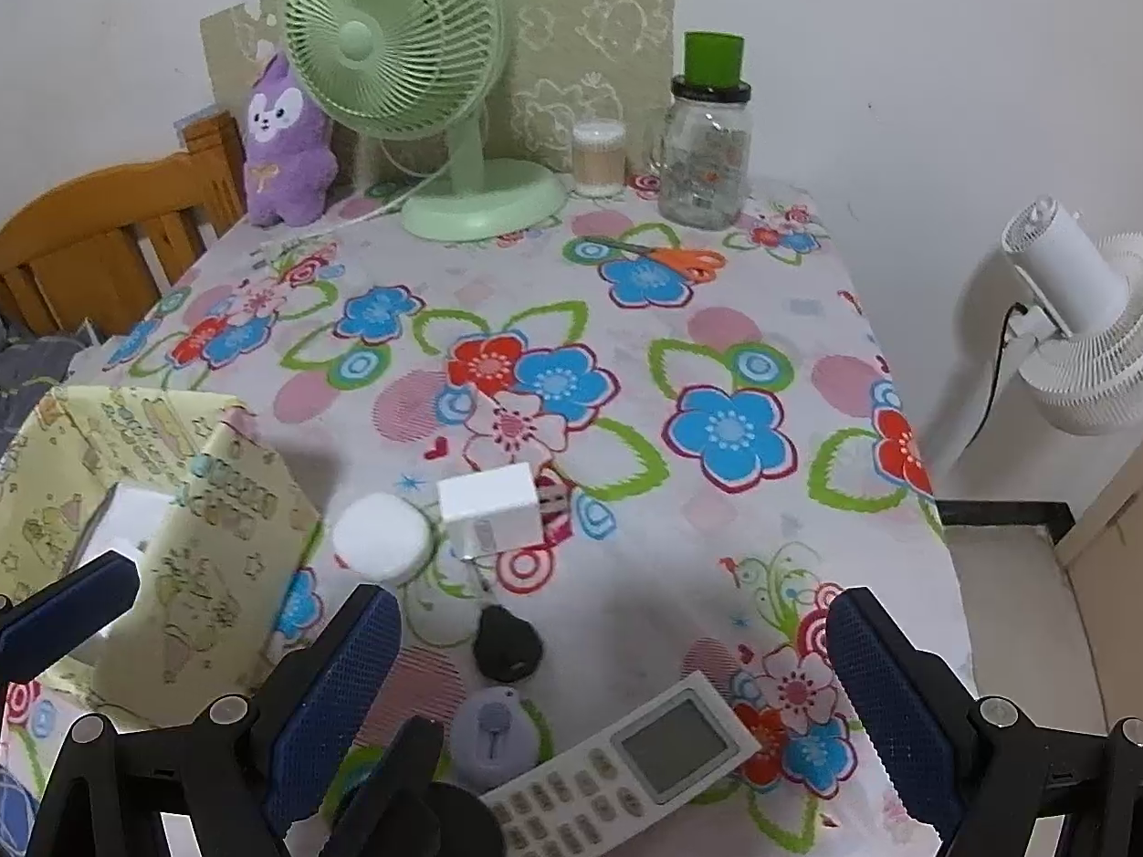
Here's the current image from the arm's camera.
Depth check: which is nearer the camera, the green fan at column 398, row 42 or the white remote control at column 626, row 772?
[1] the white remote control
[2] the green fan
[1] the white remote control
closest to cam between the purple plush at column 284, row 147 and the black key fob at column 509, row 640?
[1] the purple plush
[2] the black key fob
[2] the black key fob
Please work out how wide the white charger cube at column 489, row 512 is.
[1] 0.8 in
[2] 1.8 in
[2] 1.8 in
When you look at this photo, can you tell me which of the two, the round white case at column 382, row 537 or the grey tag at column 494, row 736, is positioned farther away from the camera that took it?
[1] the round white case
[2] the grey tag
[1] the round white case
